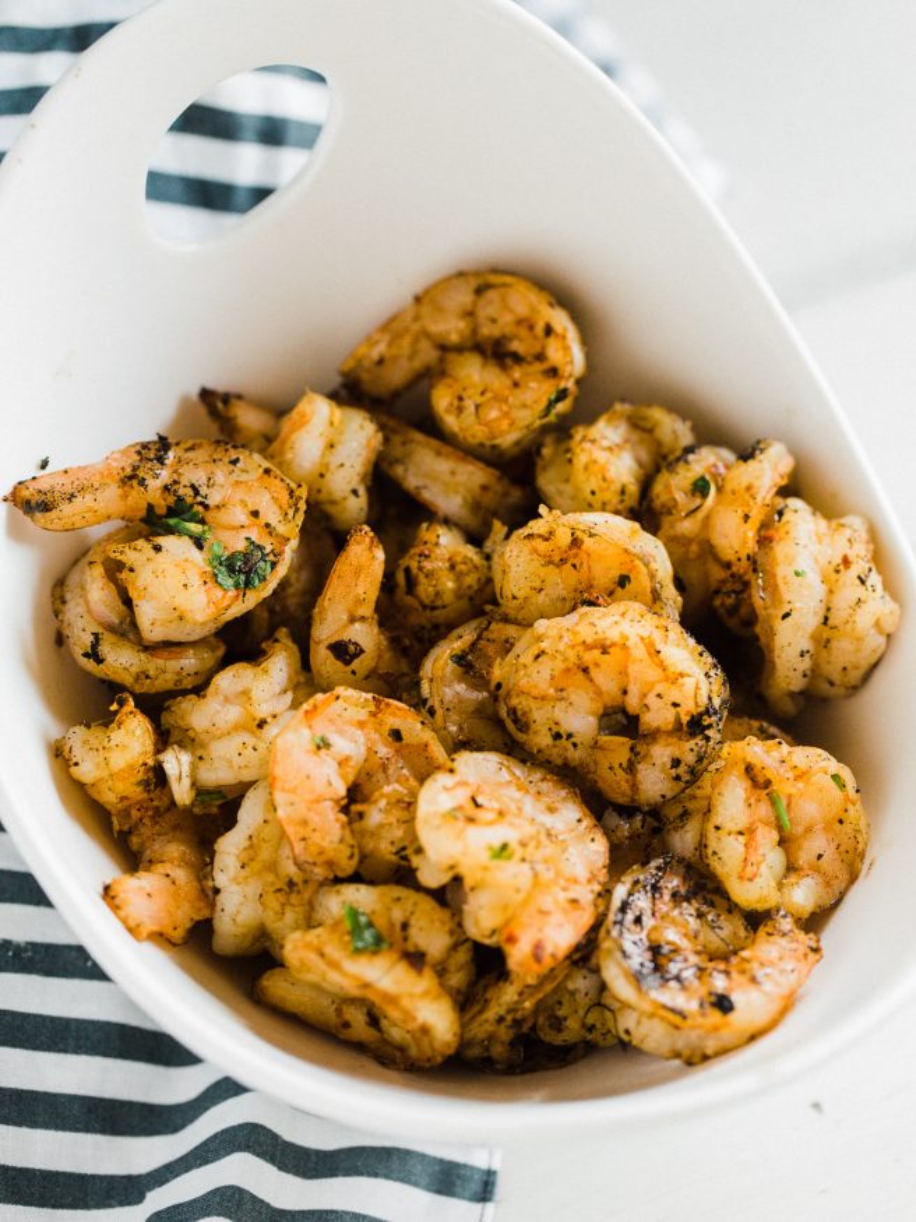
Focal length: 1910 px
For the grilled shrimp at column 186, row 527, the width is four centimetres.
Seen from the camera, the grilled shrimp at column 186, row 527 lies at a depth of thirty-eight centimetres.
